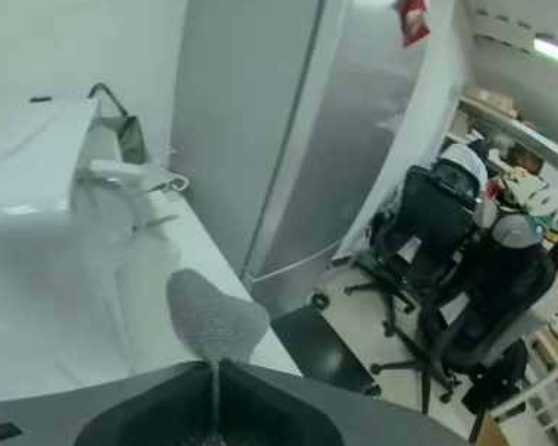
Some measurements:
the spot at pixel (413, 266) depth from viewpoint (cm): 171.4
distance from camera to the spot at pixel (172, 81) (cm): 79.6
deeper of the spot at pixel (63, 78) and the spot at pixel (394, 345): spot at pixel (394, 345)
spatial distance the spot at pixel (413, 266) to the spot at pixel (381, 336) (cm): 69.6
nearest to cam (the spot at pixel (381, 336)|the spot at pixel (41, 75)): spot at pixel (41, 75)
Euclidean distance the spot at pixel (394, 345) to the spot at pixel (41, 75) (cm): 287.4
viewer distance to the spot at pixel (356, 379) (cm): 69.3
